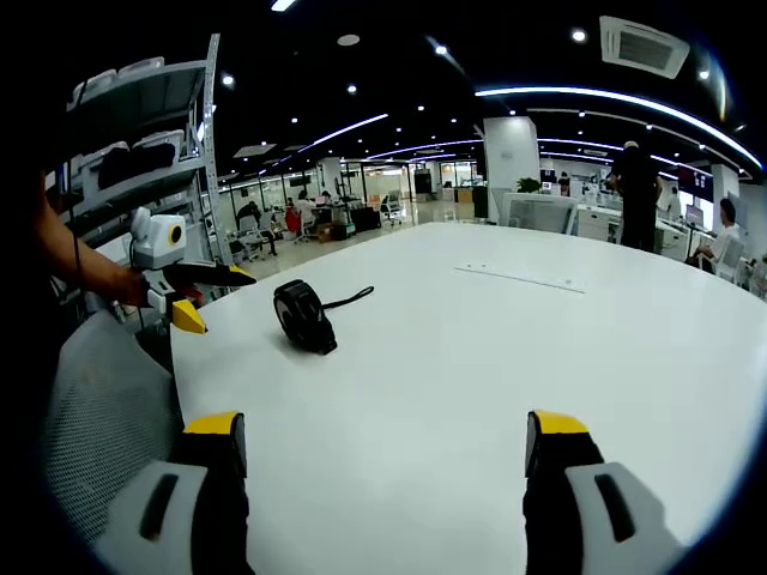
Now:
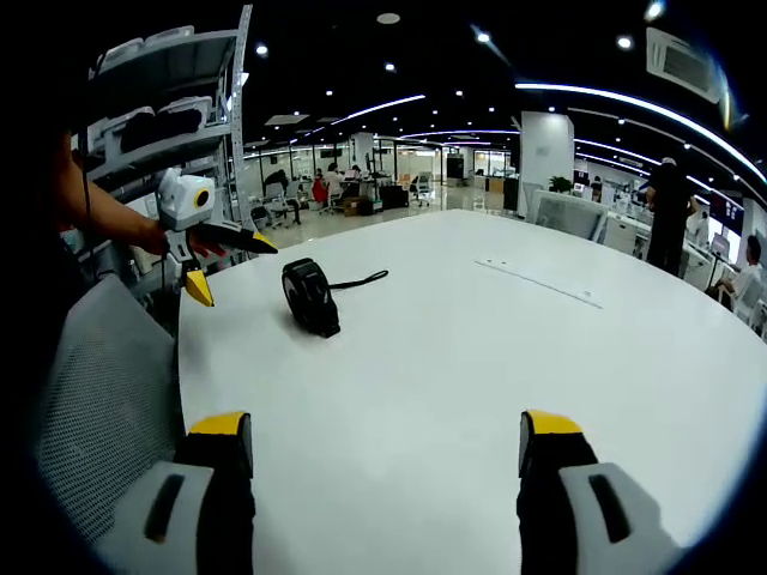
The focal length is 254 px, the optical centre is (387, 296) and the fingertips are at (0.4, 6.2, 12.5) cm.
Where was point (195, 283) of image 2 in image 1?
[185, 311]
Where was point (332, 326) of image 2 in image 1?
[328, 343]
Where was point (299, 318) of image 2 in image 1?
[294, 337]
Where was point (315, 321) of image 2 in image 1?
[311, 339]
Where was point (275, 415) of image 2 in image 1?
[276, 431]
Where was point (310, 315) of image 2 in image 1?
[306, 334]
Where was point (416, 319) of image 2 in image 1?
[409, 328]
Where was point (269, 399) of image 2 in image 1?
[269, 418]
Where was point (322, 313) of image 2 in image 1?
[318, 331]
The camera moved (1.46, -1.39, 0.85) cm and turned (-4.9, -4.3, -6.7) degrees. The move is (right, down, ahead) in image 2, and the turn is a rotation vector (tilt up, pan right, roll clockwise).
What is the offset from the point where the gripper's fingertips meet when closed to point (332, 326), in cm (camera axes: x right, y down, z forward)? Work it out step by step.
Same point in image 1: (328, 343)
Lens distortion: too large to triangulate
Depth ≈ 32.0 cm
Right of the camera ≈ -7.1 cm
Down from the camera ≈ 3.9 cm
From the fingertips = (right, down, depth) − fingertips = (-7.1, 3.9, 32.0) − (0.4, 6.2, 12.5) = (-7.5, -2.3, 19.5) cm
Would the fingertips close on that exact spot? no
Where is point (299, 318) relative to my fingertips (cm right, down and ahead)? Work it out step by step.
Same point in image 1: (294, 337)
Lens distortion: too large to triangulate
Depth ≈ 34.3 cm
Right of the camera ≈ -12.5 cm
Down from the camera ≈ 3.1 cm
From the fingertips = (right, down, depth) − fingertips = (-12.5, 3.1, 34.3) − (0.4, 6.2, 12.5) = (-12.9, -3.1, 21.8) cm
Would the fingertips close on that exact spot? no
